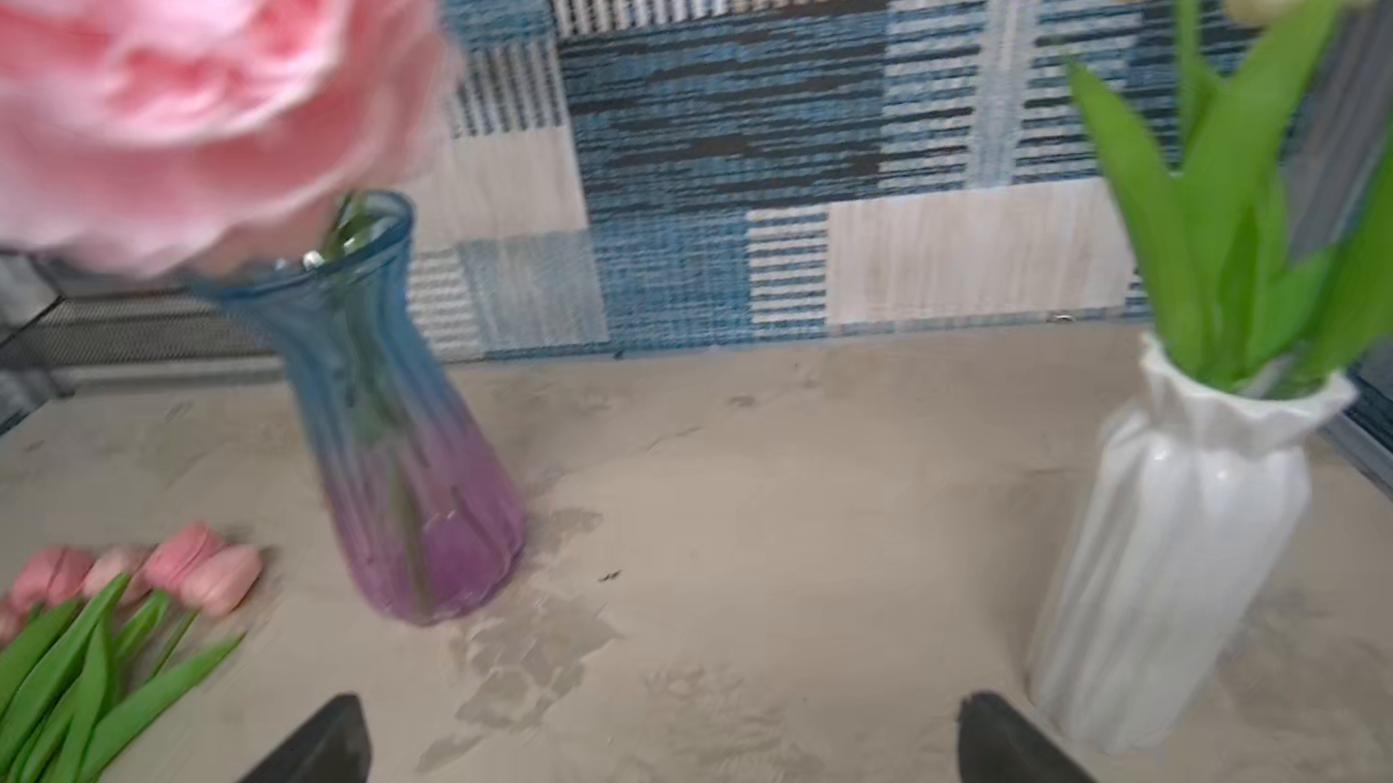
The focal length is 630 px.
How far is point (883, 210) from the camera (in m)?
0.537
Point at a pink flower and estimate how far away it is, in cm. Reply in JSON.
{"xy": [221, 579], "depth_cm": 41.0}
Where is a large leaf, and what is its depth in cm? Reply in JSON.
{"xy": [1146, 195], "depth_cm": 18.9}
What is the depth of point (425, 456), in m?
0.350
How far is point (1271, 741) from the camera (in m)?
0.283
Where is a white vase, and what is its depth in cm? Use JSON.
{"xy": [1203, 489], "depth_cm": 19.7}
